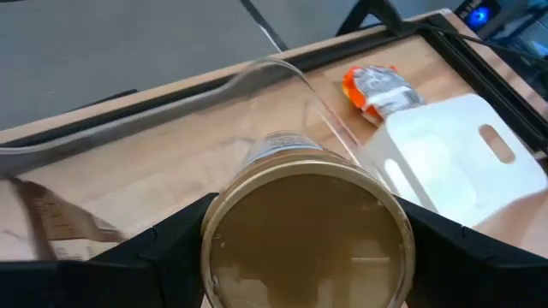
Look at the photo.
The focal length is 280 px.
(1) So how far away from us is the spot at pixel (330, 138) in this picture, in centimeters?
Solution: Roughly 35.9 centimetres.
(2) which is deeper the spot at pixel (248, 205) or the spot at pixel (46, 95)
Solution: The spot at pixel (46, 95).
(3) Which sits closer to the camera, the spot at pixel (87, 46) or the spot at pixel (380, 146), in this frame?
Solution: The spot at pixel (380, 146).
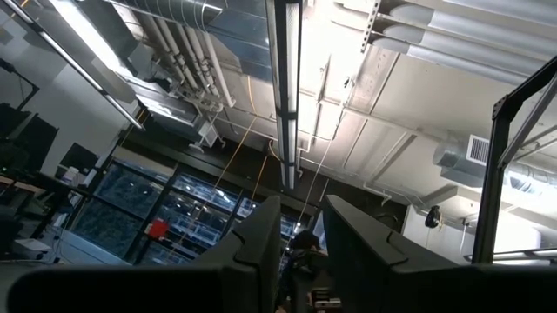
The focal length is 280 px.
(4) So how far away from us is the spot at pixel (176, 138) in this picture, in centimeters?
Solution: Roughly 448.5 centimetres.
(5) which is deeper the spot at pixel (17, 96) or the spot at pixel (105, 247)
Solution: The spot at pixel (105, 247).
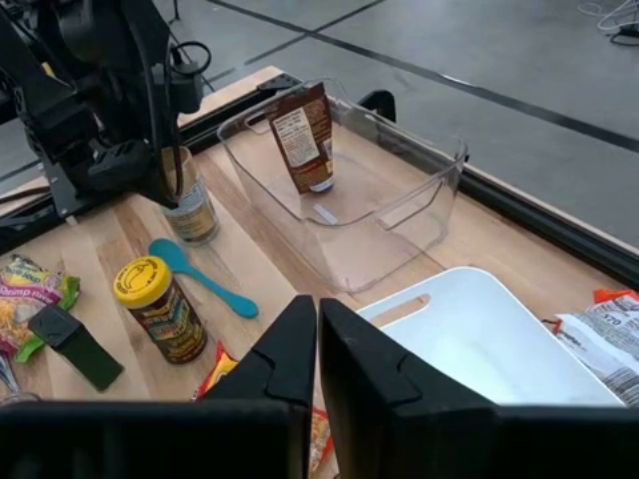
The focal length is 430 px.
(6) So how far away from us is the spot at pixel (523, 141) in this picture, in centimeters?
Solution: Roughly 211.0 centimetres.
(7) which is deeper the spot at pixel (338, 212) or the spot at pixel (316, 445)
Solution: The spot at pixel (338, 212).
